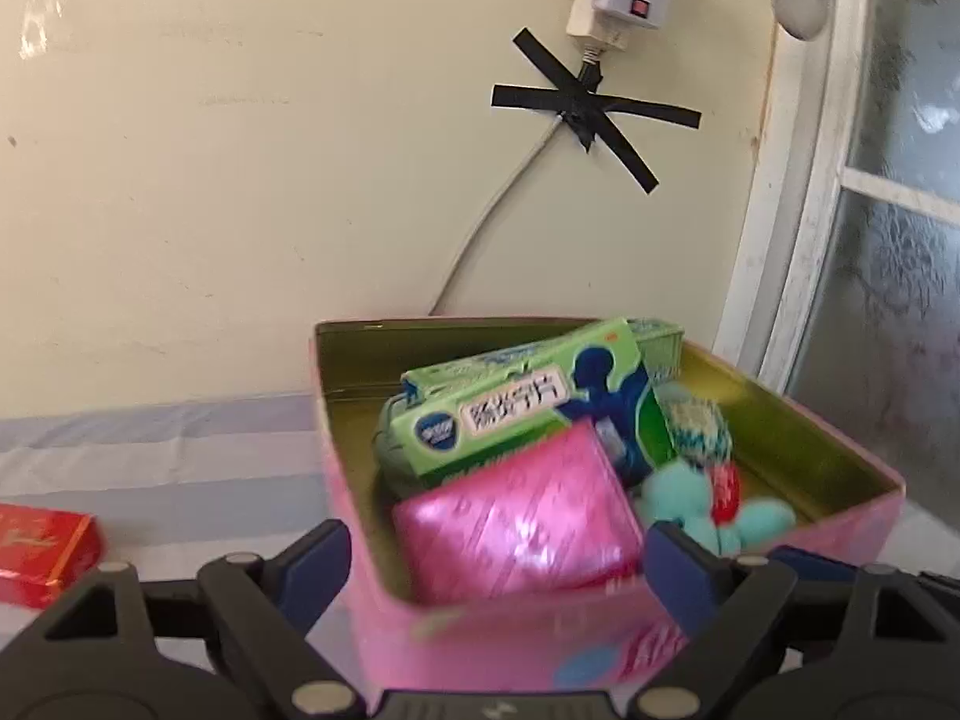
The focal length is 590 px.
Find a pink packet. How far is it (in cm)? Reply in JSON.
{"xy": [518, 517], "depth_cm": 24.1}
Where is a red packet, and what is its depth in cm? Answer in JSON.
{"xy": [16, 553], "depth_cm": 21.1}
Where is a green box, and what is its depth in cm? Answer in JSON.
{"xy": [509, 408], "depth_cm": 28.1}
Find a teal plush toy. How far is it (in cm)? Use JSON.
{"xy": [697, 508], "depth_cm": 26.2}
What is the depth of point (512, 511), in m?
0.243
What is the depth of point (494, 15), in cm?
40.1
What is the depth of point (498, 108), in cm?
44.2
